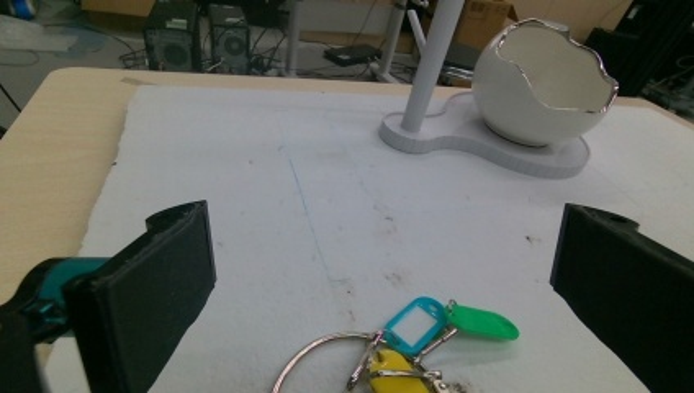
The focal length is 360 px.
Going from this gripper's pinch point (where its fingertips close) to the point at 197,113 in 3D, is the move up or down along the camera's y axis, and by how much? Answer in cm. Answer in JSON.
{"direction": "up", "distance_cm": 8.5}

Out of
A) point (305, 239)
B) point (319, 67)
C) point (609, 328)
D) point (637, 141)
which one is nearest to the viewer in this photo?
point (609, 328)

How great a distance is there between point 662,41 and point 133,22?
2.55 meters

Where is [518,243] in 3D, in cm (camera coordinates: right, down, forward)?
(13.3, 3.6, 27.5)

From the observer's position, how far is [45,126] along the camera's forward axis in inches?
12.02

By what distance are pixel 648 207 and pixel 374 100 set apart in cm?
30.7

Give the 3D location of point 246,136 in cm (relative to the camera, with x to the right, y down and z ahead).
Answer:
(-9.0, -5.3, 31.7)

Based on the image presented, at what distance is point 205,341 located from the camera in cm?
17.3

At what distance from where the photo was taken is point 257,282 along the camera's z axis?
0.672 feet

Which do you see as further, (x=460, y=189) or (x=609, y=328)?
(x=460, y=189)

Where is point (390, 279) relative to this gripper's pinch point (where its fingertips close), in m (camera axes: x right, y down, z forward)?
(0.018, 0.045, 0.111)

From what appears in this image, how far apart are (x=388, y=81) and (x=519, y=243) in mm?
1974

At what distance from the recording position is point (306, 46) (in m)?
2.45

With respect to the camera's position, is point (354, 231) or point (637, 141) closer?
point (354, 231)

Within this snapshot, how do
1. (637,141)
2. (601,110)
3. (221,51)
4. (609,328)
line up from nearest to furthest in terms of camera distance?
(609,328) → (601,110) → (637,141) → (221,51)

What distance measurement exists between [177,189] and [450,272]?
0.20 metres

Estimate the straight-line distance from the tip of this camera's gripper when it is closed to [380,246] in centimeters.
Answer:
13.5

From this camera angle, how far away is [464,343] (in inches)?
7.85

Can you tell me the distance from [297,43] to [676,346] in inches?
74.88

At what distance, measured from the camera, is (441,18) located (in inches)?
11.38

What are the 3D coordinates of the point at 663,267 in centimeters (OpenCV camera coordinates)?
(5.8, 1.3, 6.5)

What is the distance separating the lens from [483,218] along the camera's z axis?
29.1cm

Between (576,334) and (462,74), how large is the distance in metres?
1.18

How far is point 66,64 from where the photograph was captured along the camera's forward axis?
1680mm

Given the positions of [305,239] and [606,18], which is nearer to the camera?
[305,239]

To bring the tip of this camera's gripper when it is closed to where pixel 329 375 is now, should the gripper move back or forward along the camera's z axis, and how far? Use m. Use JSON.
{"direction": "forward", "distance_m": 0.059}

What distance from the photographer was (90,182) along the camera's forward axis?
26.4 centimetres
